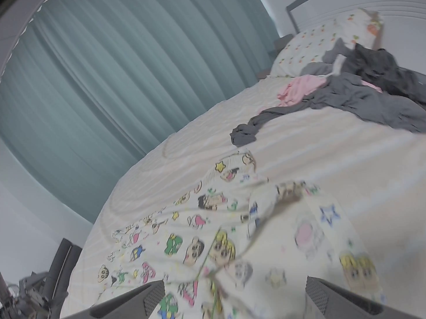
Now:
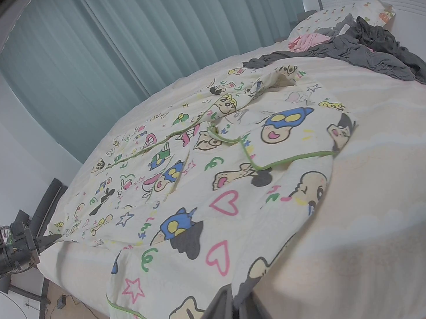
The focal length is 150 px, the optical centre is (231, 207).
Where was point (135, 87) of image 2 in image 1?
[128, 146]
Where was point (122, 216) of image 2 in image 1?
out of view
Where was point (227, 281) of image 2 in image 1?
out of view
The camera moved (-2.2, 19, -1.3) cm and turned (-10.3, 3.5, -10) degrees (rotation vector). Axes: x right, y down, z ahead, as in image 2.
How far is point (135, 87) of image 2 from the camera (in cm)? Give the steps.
Same point in image 1: (128, 146)
Lens distortion: too large to triangulate
Depth by eye ≈ 110.0 cm
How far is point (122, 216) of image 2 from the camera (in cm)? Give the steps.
Same point in image 1: out of view, so can't triangulate
Depth by eye ≈ 17.9 cm
